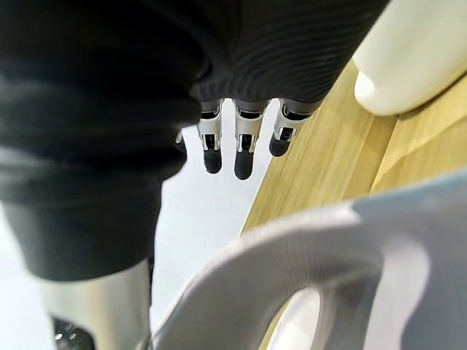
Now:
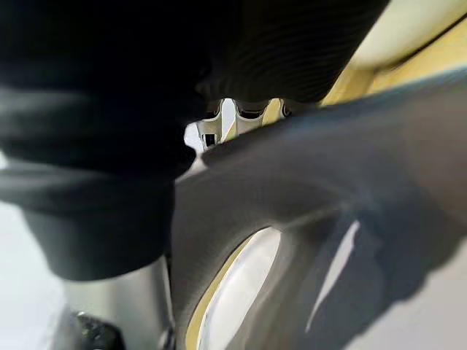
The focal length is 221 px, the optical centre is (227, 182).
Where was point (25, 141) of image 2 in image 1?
on the gripper
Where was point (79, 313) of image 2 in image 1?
on the gripper
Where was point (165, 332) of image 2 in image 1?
on the gripper
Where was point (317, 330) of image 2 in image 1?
out of view
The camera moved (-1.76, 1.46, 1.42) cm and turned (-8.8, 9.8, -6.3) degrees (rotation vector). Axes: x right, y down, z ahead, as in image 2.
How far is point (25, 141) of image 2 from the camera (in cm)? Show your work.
Same point in image 1: it moves with the camera, so can't triangulate
Depth by eye ≈ 4.0 cm
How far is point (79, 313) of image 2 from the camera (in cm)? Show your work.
Same point in image 1: it moves with the camera, so can't triangulate
Depth by eye ≈ 5.5 cm
